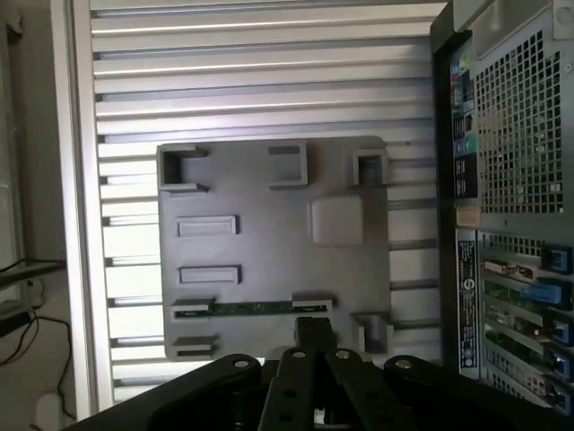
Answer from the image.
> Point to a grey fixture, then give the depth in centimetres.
[270, 261], 33.4cm
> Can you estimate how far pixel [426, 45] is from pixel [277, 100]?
15.4cm.
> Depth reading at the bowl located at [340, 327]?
Bowl not visible.
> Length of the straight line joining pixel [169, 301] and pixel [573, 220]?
31.6cm.
